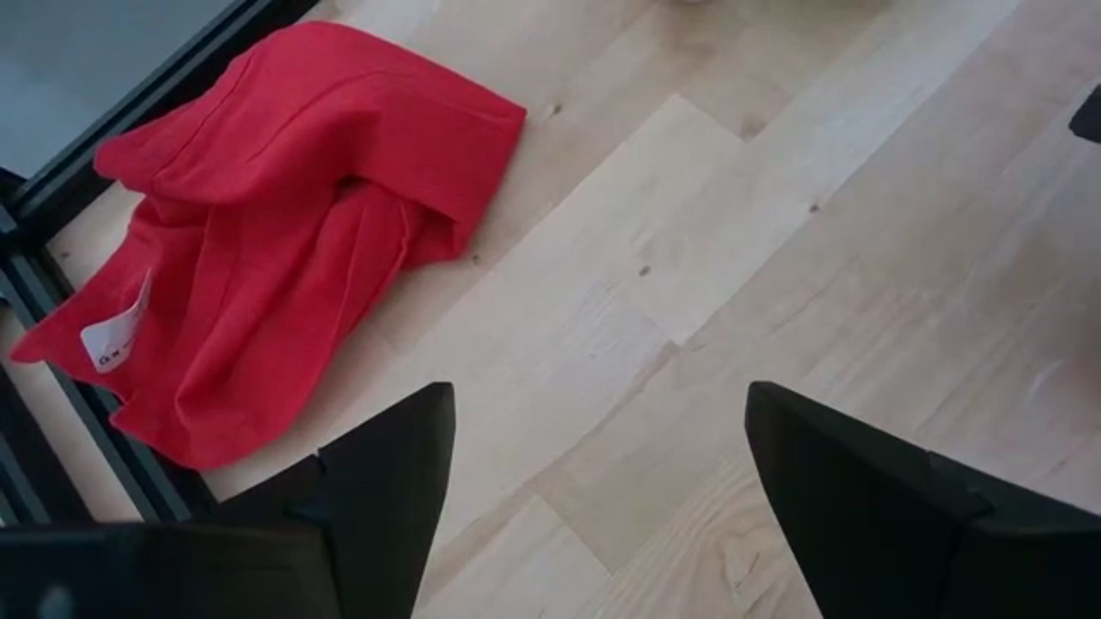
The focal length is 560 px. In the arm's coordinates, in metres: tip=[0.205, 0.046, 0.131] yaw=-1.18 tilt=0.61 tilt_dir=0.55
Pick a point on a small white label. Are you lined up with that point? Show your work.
Small white label: at (105, 336)
Where the gripper would land if it went straight down: (614, 439)
Error right in the picture ≈ -0.236 m
Error up in the picture ≈ 0.046 m
Picture right, in the arm's axes = (cos(yaw), sin(yaw)) = (cos(-1.18), sin(-1.18)) = (0.381, -0.925)
Picture up, in the arm's axes = (-sin(yaw), cos(yaw)) = (0.925, 0.381)
Move = error right * picture right + error up * picture up = -0.236 * (0.381, -0.925) + 0.046 * (0.925, 0.381) = (-0.047, 0.236) m
Target = tip + move = (0.205, 0.046) + (-0.047, 0.236) = (0.158, 0.282) m
Distance to move = sqrt((-0.047)^2 + 0.236^2) = 0.241 m
Lined up (within 0.02 m)? 0.241 >= 0.02, so no
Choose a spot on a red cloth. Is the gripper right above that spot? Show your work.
Red cloth: at (315, 177)
Where the gripper would land if it went straight down: (614, 439)
Error right in the picture ≈ -0.135 m
Error up in the picture ≈ 0.118 m
Picture right, in the arm's axes = (cos(yaw), sin(yaw)) = (cos(-1.18), sin(-1.18)) = (0.381, -0.925)
Picture up, in the arm's axes = (-sin(yaw), cos(yaw)) = (0.925, 0.381)
Move = error right * picture right + error up * picture up = -0.135 * (0.381, -0.925) + 0.118 * (0.925, 0.381) = (0.058, 0.170) m
Target = tip + move = (0.205, 0.046) + (0.058, 0.170) = (0.263, 0.216) m
Distance to move = sqrt(0.058^2 + 0.170^2) = 0.180 m
Lined up (within 0.02 m)? 0.180 >= 0.02, so no
